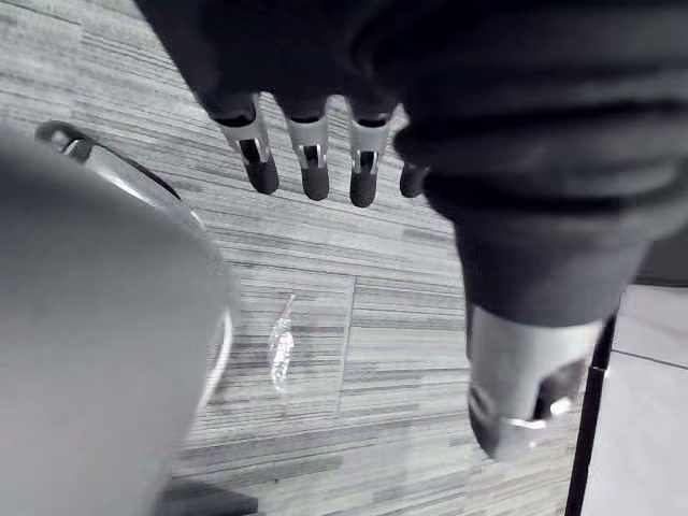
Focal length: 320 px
- Is point (260,353) or point (654,20) the nearer one?
- Point (654,20) is closest.
- distance camera point (211,430)
Use centimetres.
- It's 54.3 cm away.
- distance camera point (640,446)
Use centimetres.
- Roughly 96.2 cm.
